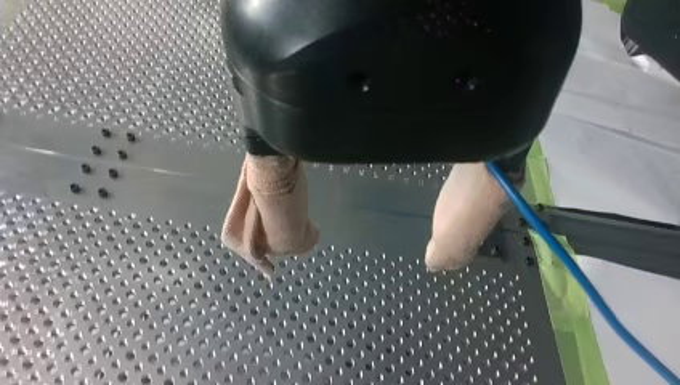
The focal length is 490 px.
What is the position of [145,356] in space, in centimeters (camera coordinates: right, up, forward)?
(-18.1, -13.5, 44.2)

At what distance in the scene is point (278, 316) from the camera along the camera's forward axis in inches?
19.21

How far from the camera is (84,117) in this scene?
60.3 centimetres

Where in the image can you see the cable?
(584, 278)

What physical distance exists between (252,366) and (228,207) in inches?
7.36

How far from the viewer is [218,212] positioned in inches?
21.76

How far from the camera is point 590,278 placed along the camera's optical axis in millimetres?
593

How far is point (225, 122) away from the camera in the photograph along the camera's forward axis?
642 millimetres

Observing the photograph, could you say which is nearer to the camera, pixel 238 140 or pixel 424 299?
pixel 424 299

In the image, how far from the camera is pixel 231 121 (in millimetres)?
645

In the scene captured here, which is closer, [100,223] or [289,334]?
[289,334]

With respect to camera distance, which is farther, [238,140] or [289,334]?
[238,140]

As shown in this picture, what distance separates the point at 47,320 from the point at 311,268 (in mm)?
253

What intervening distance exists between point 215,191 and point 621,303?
49.6 centimetres

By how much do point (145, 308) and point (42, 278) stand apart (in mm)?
103

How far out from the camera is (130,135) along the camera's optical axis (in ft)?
1.961

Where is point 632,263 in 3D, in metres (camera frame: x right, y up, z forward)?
(0.361, -0.071, 0.616)

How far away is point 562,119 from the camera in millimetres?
779
